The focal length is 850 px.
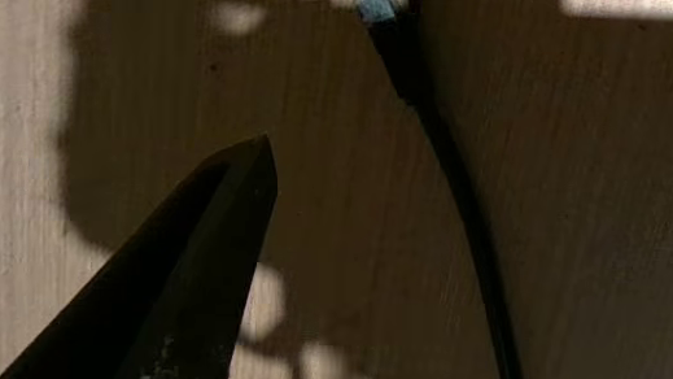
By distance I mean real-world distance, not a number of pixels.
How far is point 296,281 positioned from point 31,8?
11.4 cm

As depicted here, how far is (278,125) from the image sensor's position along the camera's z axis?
0.840 feet

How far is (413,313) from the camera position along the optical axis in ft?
0.861

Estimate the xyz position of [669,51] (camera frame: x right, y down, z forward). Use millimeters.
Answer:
(85, -36, 204)

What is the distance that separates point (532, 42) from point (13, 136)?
173mm

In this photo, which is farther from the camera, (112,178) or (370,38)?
(112,178)

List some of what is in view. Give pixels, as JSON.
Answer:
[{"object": "ethernet cable", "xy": [476, 243]}]

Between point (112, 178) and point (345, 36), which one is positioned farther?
point (112, 178)

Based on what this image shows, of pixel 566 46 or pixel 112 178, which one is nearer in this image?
pixel 566 46

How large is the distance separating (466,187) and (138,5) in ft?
0.361

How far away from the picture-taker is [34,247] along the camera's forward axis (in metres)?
0.310

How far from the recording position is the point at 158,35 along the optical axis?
0.868 feet

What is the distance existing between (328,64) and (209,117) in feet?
0.140

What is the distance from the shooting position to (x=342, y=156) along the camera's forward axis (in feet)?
0.831

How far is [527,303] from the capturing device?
0.796 feet

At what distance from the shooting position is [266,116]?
257mm

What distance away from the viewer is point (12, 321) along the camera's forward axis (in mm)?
324

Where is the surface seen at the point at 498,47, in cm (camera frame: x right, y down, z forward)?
(4.3, -3.8, 22.1)
